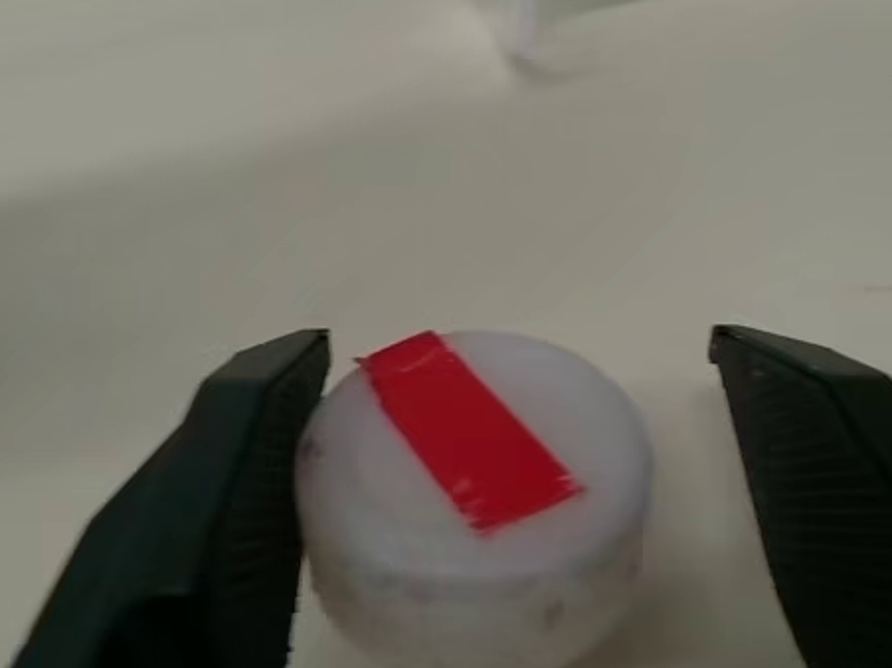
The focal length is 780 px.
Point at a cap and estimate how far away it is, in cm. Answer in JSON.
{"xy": [473, 501], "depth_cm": 7.4}
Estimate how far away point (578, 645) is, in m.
0.080
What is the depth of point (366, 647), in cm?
7.8
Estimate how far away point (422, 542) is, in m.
0.072
